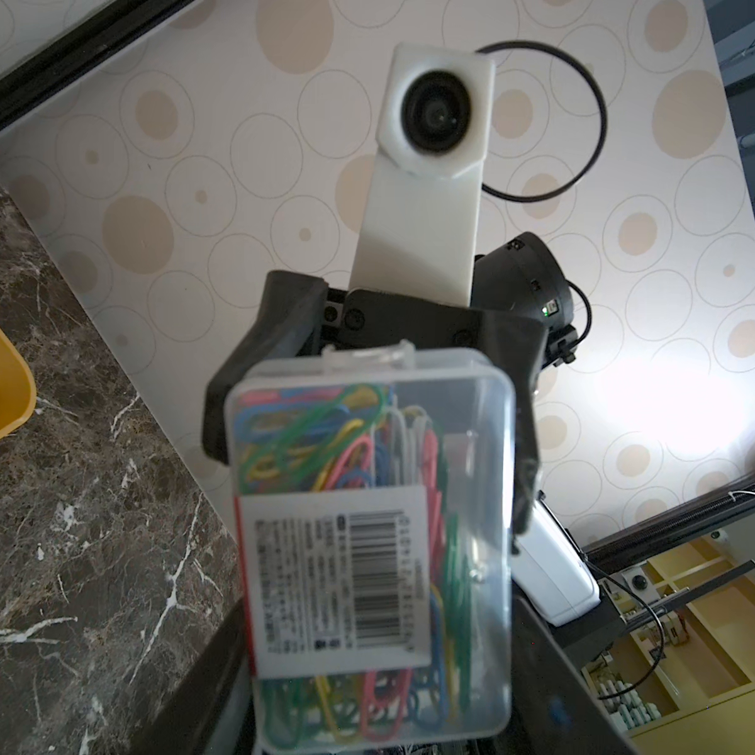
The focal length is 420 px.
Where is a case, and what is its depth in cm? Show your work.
Location: (374, 436)
Endpoints: (241, 560), (509, 533)
Size in pixels = √((509 - 241)² + (560 - 533)²) = 269 px
Actual size ≈ 4.5 cm
Depth = focal length · actual size / size in pixels = 420 · 4.5 / 269 = 7.0 cm
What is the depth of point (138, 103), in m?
0.592
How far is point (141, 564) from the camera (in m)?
0.502
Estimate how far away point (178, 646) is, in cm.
50.2
